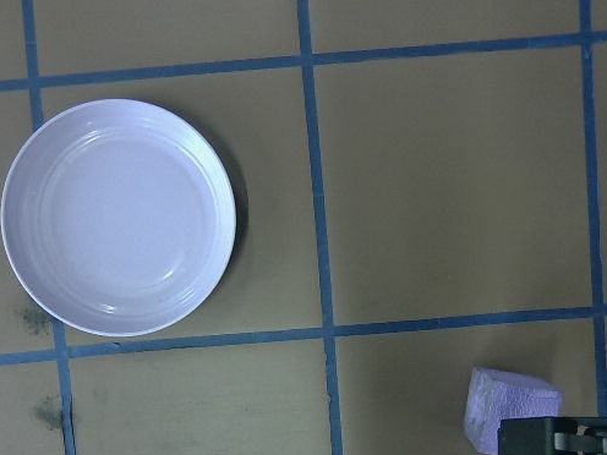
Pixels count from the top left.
Pulling the plate at [119, 204] toward the side edge of the photo it's closest to: left or right?
Answer: left
Would tapping the plate at [119, 204] from the left move it closer to the middle of the image?
Answer: yes
Left or right: which direction should I push the purple block at [499, 394] to close its gap with the photo's centre line?
Answer: left
